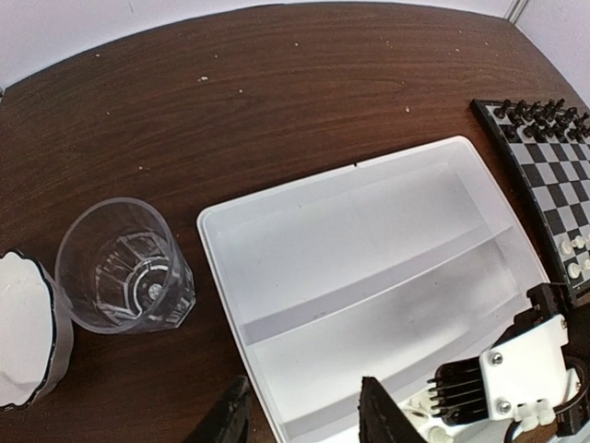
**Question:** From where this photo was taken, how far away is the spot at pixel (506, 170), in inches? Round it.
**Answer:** Roughly 13 inches.

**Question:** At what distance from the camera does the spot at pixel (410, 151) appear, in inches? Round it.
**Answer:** The spot at pixel (410, 151) sits about 10 inches away.

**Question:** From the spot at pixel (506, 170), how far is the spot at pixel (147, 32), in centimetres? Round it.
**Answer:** Looks like 56 centimetres.

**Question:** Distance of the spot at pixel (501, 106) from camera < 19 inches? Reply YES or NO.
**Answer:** YES.

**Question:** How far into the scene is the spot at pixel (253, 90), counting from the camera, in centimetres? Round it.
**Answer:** Looks like 33 centimetres.

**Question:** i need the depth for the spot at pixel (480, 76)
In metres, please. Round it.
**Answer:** The camera is 0.40 metres from the spot at pixel (480, 76).

